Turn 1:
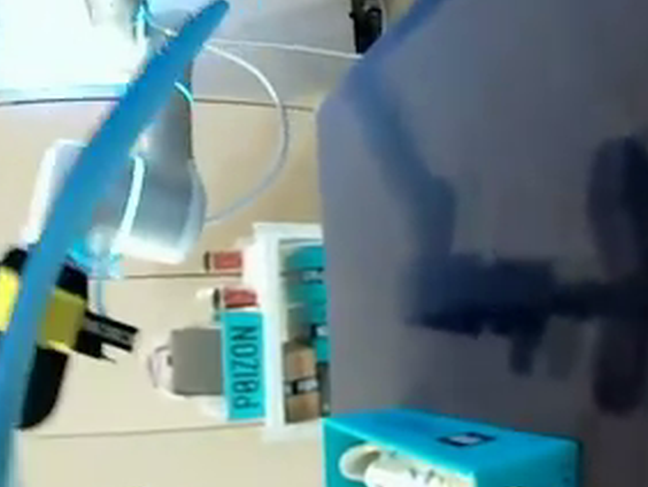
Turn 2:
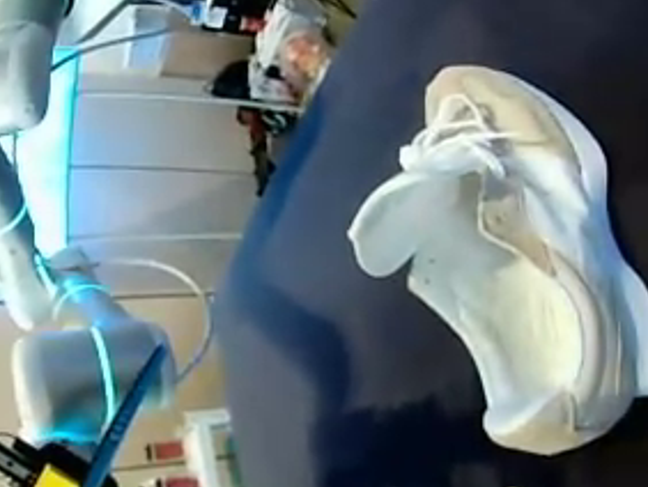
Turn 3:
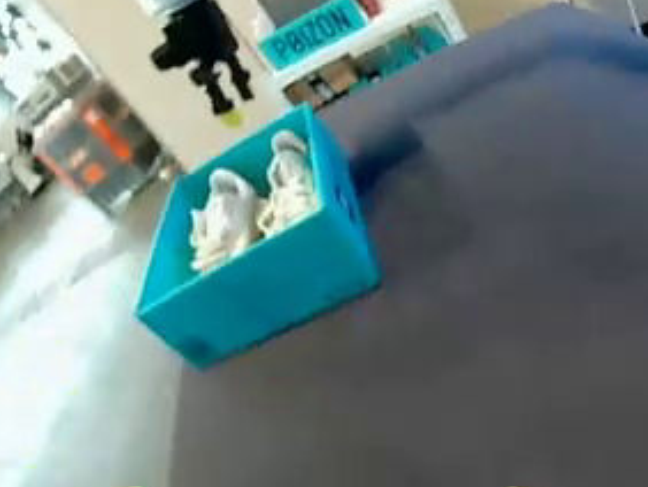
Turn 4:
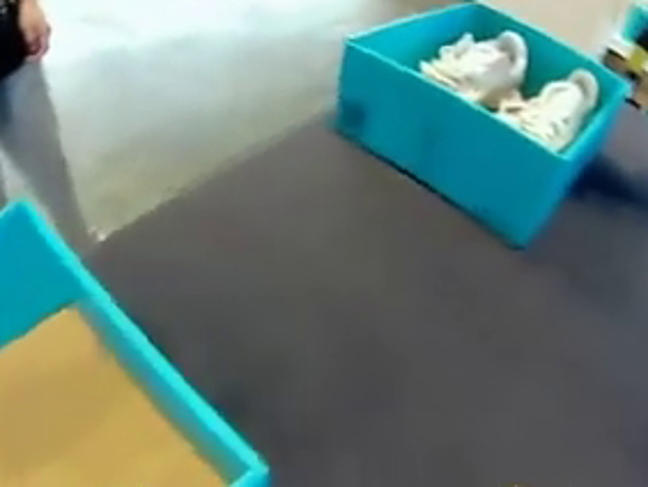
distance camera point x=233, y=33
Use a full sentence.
As far as I can tell, point x=233, y=33 is 2.66 meters from the camera.
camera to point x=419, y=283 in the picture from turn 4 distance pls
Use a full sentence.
The distance between the lens and point x=419, y=283 in the picture from turn 4 is 0.50 meters.
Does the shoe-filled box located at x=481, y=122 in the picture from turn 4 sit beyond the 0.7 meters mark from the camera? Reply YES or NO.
NO
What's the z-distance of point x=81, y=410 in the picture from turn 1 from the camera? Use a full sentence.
Along the camera's viewing axis, point x=81, y=410 in the picture from turn 1 is 2.05 meters out.
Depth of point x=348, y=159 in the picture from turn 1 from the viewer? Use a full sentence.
Looking through the camera, point x=348, y=159 in the picture from turn 1 is about 0.96 meters away.
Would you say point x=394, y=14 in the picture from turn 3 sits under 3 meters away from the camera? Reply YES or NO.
YES
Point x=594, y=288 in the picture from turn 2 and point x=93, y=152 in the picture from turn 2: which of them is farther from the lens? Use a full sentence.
Looking at point x=594, y=288 in the picture from turn 2 and point x=93, y=152 in the picture from turn 2, the one further back is point x=93, y=152 in the picture from turn 2.
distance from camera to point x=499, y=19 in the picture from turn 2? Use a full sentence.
As far as I can tell, point x=499, y=19 in the picture from turn 2 is 0.37 meters from the camera.
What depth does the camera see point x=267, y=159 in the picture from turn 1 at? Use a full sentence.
The camera is separated from point x=267, y=159 in the picture from turn 1 by 2.27 meters.
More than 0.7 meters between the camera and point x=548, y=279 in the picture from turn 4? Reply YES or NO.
NO
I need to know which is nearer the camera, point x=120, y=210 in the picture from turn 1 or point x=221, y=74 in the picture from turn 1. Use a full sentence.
Between point x=120, y=210 in the picture from turn 1 and point x=221, y=74 in the picture from turn 1, the one closer to the camera is point x=120, y=210 in the picture from turn 1.
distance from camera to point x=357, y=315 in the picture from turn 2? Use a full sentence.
Looking through the camera, point x=357, y=315 in the picture from turn 2 is about 0.57 meters away.
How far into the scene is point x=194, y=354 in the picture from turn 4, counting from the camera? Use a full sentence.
Seen from the camera, point x=194, y=354 in the picture from turn 4 lies at a depth of 0.42 meters.
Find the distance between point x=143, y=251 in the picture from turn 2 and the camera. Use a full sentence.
Point x=143, y=251 in the picture from turn 2 is at a depth of 2.37 meters.
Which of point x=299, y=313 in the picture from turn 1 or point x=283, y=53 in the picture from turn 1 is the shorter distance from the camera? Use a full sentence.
Of point x=299, y=313 in the picture from turn 1 and point x=283, y=53 in the picture from turn 1, the lower depth value goes to point x=299, y=313 in the picture from turn 1.
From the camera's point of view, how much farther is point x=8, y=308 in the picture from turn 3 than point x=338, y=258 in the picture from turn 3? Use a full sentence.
How much farther point x=8, y=308 in the picture from turn 3 is than point x=338, y=258 in the picture from turn 3 from the camera: 4.07 meters.
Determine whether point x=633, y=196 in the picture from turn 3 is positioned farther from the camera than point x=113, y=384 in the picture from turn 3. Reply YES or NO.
NO
